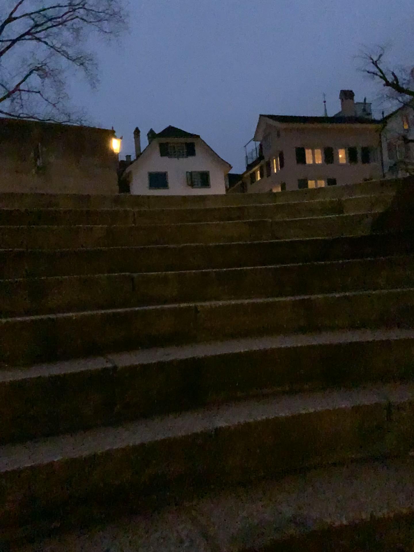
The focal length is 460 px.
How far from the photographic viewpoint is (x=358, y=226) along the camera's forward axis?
3.21 meters

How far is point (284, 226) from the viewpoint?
324 centimetres

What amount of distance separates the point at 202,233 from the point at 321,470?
74.6 inches

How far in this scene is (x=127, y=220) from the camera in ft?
10.2

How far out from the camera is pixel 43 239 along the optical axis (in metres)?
2.71

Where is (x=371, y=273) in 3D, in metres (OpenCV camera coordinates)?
(0.91, 0.02, 2.52)

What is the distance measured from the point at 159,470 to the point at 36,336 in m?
0.82

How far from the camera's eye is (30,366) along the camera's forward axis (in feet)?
5.27

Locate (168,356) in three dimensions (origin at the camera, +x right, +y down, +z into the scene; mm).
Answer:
(-141, 320, 1707)

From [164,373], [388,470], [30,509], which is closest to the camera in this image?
[30,509]

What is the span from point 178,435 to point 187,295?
1.04 meters

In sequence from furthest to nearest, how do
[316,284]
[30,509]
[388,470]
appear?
[316,284] → [388,470] → [30,509]

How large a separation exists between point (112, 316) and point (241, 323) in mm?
585

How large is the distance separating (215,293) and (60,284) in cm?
78

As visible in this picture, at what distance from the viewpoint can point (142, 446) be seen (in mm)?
1293

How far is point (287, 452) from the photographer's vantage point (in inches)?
56.9

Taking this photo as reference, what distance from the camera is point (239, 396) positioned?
1.71 m

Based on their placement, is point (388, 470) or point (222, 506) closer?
point (222, 506)

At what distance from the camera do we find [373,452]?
148 centimetres

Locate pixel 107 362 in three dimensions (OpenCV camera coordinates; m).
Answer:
(-0.35, 0.33, 1.62)

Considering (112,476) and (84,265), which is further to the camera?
(84,265)

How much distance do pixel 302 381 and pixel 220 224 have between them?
5.39 feet
